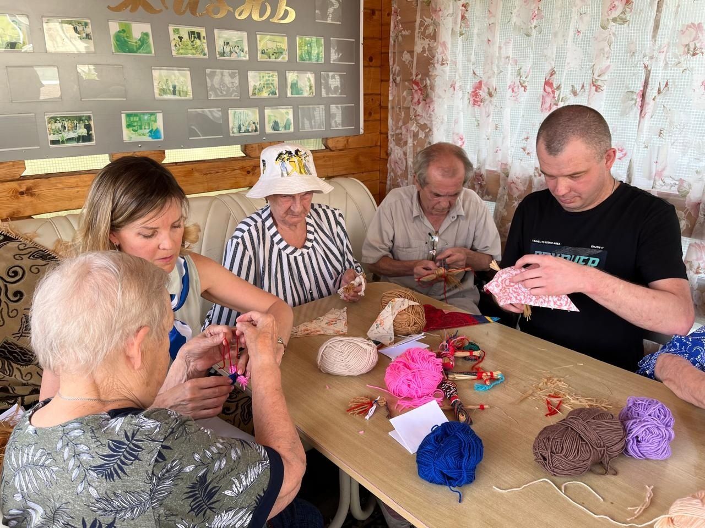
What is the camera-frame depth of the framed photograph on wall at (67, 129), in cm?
247.7
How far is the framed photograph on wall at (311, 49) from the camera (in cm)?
323.0
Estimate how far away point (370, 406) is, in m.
1.413
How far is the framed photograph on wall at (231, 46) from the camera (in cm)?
289.3
